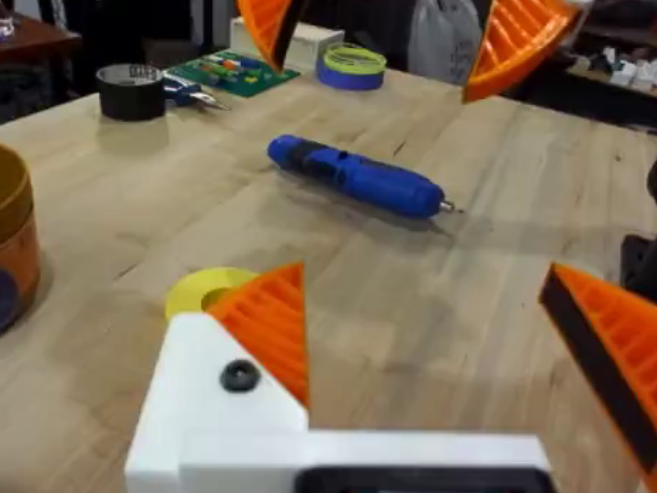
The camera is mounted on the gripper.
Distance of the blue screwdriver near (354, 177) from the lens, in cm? Seen from the camera, the blue screwdriver near (354, 177) lies at a depth of 54.8 cm.
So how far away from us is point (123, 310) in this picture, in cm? The distance between the lens and point (123, 310) is 38.7 cm.
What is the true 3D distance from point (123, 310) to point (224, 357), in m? Taking depth into account, point (123, 310) and point (224, 357) are 0.280 m apart.
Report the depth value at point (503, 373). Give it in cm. Point (503, 373) is at a depth of 38.6 cm.
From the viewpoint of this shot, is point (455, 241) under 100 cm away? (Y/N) Y
